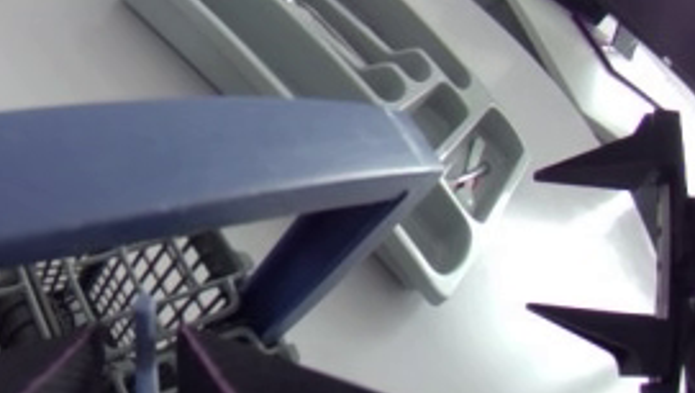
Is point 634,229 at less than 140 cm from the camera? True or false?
True.
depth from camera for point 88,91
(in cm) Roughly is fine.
35 cm, roughly.
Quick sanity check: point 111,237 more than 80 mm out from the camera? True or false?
False.
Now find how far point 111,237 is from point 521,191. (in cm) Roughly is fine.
The distance is about 58 cm.
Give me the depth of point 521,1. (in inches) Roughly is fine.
About 44 in from the camera.
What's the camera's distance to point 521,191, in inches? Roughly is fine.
Close to 24 in.
